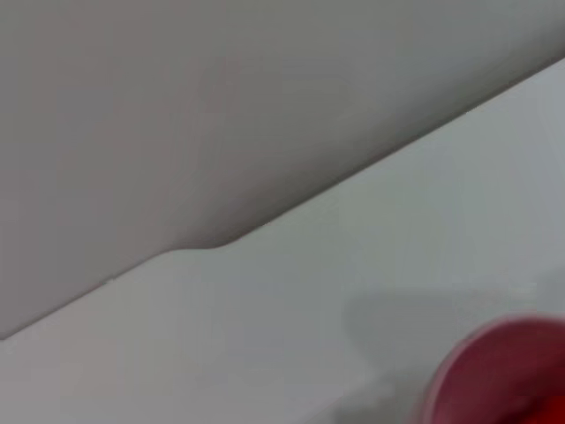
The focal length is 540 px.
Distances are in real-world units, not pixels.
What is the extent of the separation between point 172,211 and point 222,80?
0.106 meters

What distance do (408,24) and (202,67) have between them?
0.468ft

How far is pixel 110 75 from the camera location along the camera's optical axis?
0.938 ft

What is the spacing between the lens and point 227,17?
29.2 centimetres

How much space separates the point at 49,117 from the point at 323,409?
8.69 inches

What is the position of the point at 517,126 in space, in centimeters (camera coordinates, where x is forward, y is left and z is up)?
(37.9, -16.8, 6.1)

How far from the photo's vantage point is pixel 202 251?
1.305 feet

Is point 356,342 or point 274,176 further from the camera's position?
point 274,176

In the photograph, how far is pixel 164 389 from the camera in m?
0.345

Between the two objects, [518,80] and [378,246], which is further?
[518,80]

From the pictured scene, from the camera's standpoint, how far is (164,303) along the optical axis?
14.98 inches

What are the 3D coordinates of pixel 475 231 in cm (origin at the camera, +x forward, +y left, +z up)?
(34.2, -12.6, -1.1)

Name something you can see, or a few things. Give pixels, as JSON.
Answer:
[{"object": "pink bowl", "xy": [499, 370]}]

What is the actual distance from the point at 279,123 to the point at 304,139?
29 mm

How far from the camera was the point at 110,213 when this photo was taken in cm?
35.5

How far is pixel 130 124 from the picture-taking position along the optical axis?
12.28 inches

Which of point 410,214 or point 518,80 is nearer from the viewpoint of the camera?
point 410,214

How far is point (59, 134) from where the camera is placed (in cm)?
29.7
